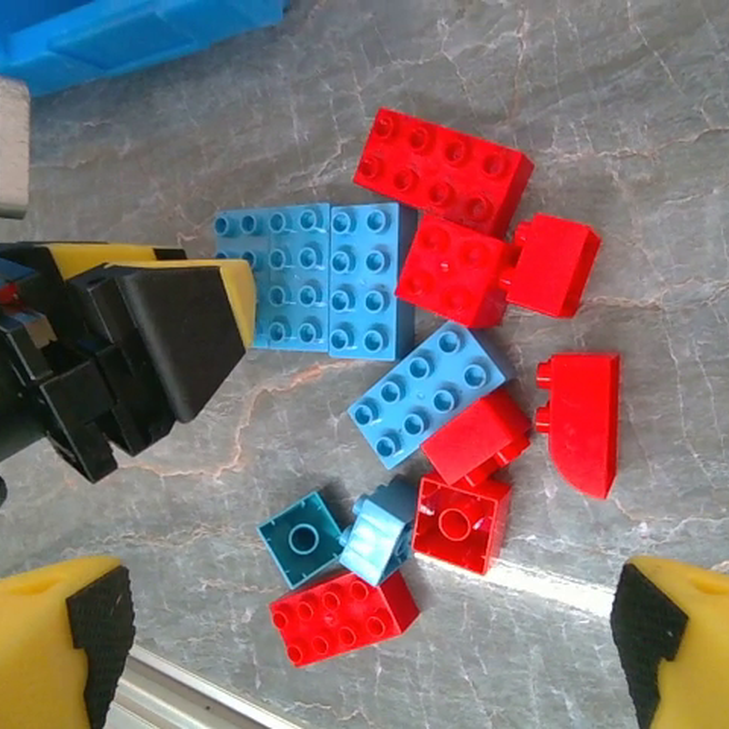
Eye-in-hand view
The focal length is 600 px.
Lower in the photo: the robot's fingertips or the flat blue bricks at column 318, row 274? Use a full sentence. The robot's fingertips are lower in the photo.
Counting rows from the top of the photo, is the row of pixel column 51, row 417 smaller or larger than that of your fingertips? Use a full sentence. The row number is smaller for pixel column 51, row 417.
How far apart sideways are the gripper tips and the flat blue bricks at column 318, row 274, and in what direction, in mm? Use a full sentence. To line the gripper up with the flat blue bricks at column 318, row 274, it needs to move 22 mm to the left.
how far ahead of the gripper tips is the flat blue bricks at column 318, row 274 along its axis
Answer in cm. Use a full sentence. The fingertips would draw level with the flat blue bricks at column 318, row 274 after a forward move of 17.8 cm.
